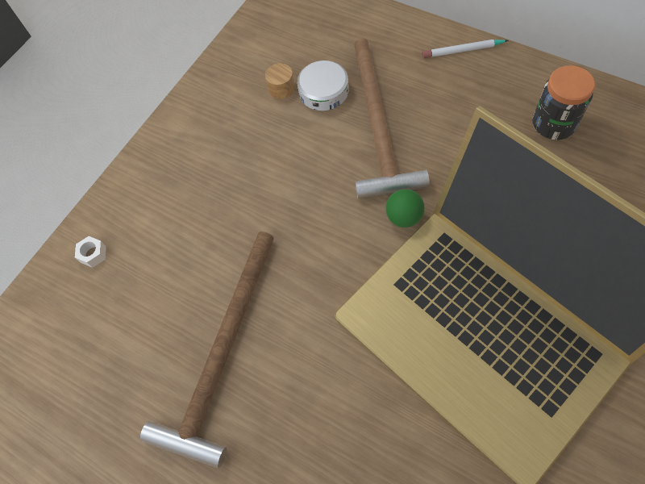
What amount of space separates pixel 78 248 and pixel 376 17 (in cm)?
65.4

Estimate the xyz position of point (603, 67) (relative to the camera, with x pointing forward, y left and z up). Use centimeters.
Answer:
(122.2, -58.9, 36.6)

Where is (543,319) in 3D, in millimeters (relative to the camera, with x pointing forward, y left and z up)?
(785, -298, -104)

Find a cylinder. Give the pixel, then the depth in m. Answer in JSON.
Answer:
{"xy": [280, 81], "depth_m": 0.971}

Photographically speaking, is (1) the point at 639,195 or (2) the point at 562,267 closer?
(2) the point at 562,267

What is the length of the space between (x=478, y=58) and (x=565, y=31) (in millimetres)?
325

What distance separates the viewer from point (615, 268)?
689 mm

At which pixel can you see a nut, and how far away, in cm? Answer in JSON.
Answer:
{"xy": [87, 246], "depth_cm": 89.7}

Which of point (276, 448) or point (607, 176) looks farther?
point (607, 176)

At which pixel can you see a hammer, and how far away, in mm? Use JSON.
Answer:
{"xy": [381, 137], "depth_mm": 919}

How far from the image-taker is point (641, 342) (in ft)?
2.367

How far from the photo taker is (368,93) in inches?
37.83

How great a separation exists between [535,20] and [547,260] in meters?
0.682

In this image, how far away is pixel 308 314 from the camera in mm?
829

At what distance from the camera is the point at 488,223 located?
798mm

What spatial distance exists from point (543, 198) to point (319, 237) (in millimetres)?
326

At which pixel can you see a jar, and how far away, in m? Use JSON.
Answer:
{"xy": [563, 102], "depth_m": 0.841}

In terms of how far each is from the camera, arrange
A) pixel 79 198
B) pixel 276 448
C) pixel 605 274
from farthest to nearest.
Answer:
pixel 79 198 → pixel 276 448 → pixel 605 274

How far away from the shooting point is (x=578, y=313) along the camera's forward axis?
30.31 inches

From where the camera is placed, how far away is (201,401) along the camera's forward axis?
0.764 m

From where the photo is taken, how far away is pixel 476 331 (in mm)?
785
